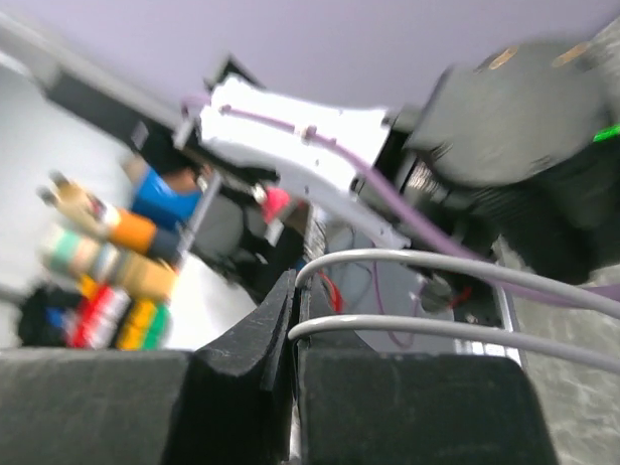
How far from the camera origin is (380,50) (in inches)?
25.68

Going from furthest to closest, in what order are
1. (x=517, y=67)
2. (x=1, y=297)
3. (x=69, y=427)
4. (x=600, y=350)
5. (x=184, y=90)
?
(x=1, y=297) → (x=184, y=90) → (x=600, y=350) → (x=517, y=67) → (x=69, y=427)

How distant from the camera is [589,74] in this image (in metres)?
0.116

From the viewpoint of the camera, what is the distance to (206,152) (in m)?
0.370

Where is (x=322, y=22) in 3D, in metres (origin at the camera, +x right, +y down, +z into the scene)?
(0.020, -0.337, 0.629)

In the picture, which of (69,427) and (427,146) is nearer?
(69,427)

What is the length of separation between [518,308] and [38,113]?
2.957 m

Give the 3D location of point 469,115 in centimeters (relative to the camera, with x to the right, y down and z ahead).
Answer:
(5.7, -4.2, 13.9)

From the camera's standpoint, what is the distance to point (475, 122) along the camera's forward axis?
0.137 meters

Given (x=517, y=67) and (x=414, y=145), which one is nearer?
(x=517, y=67)

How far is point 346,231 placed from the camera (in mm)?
1023

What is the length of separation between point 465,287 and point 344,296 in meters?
0.355

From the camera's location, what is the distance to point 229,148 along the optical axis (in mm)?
341

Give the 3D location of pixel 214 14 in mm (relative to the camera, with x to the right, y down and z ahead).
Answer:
(-155, -354, 637)

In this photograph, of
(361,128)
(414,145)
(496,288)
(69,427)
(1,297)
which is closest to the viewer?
(69,427)

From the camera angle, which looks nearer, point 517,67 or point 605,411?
point 517,67

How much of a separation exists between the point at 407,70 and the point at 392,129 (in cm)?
48.3

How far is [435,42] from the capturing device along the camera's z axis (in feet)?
2.066

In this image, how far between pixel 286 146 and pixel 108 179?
2.764 metres

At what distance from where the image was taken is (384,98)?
0.716m

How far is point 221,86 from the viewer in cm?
35.6

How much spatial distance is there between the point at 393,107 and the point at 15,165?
259.4 centimetres

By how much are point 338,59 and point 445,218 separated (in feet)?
1.763
